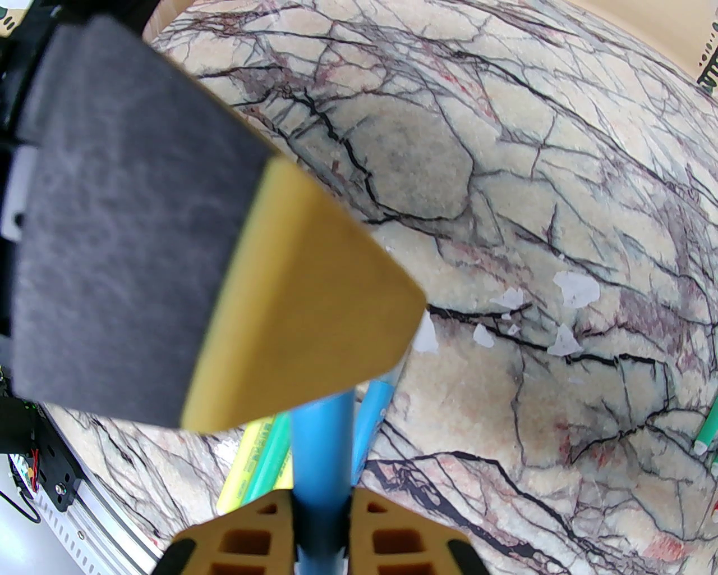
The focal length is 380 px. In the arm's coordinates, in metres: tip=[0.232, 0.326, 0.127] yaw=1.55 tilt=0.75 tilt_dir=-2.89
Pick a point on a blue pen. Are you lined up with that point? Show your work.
Blue pen: at (322, 438)
Where the gripper would land if lowered straight down: (331, 478)
Offset right in the image ≈ 0.002 m
Offset up in the image ≈ 0.014 m
Image right, in the arm's axes = (cos(yaw), sin(yaw)) = (cos(1.55), sin(1.55)) = (0.021, 1.000)
Image up, in the arm's axes = (-sin(yaw), cos(yaw)) = (-1.000, 0.021)
Move = offset right · image right + offset up · image up = 0.002 · (0.021, 1.000) + 0.014 · (-1.000, 0.021) = (-0.014, 0.002) m
Target = tip + move = (0.232, 0.326) + (-0.014, 0.002) = (0.218, 0.328) m
Length of the move = √((-0.014)² + 0.002²) = 0.014 m
Lined up (within 0.02 m)? 0.014 < 0.02, so yes
